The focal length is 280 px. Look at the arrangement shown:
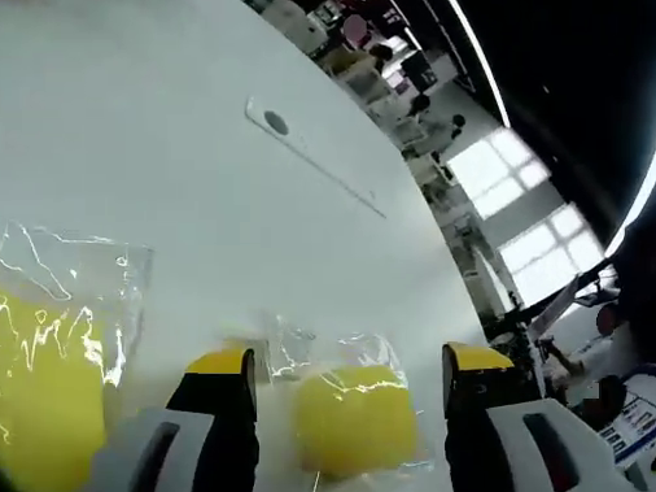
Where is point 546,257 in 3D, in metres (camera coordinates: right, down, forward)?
(3.744, 0.295, 3.653)

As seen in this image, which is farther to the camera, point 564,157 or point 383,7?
point 564,157

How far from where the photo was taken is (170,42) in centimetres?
20.8

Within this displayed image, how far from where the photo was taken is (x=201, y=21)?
287mm

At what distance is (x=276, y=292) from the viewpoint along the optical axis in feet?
0.61

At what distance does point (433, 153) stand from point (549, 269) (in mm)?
2918

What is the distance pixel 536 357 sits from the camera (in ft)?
2.16

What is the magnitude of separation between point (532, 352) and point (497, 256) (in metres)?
4.31

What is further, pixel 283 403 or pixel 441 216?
pixel 441 216

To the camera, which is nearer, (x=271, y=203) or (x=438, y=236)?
(x=271, y=203)

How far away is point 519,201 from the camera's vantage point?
13.759 feet

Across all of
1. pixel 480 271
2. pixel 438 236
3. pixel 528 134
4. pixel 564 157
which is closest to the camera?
pixel 438 236

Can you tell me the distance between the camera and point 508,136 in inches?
177.34

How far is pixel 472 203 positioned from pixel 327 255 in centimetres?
520.9

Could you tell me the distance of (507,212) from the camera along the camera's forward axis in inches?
169.88

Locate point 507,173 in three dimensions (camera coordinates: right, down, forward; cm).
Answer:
(351.9, -137.2, 443.5)

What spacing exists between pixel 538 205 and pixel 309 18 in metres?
4.76

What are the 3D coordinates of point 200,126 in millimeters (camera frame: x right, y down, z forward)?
(-111, -99, 201)

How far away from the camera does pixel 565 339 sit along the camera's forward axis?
2929 millimetres

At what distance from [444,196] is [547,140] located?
215.7 cm

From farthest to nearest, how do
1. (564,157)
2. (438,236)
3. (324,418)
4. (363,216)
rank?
(564,157), (438,236), (363,216), (324,418)

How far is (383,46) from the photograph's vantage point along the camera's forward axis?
209.3 centimetres

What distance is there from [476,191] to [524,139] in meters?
1.61
